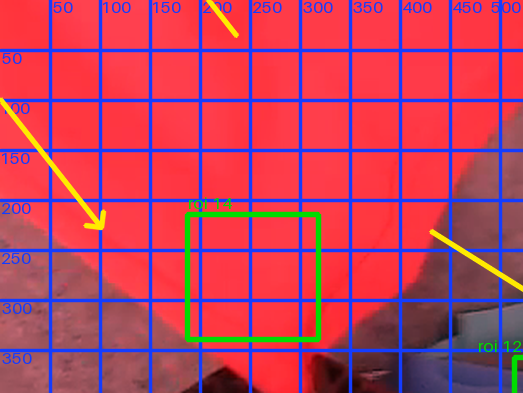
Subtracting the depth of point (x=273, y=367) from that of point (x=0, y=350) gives 69 mm.
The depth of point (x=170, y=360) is 206 mm.
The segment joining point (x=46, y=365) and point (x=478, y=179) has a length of 124 mm.
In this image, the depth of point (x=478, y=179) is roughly 208 mm.
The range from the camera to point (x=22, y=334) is 197 mm.
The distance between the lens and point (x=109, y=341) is 201 mm.
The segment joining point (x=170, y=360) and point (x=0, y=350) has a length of 41 mm.
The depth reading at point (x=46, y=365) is 200 mm.
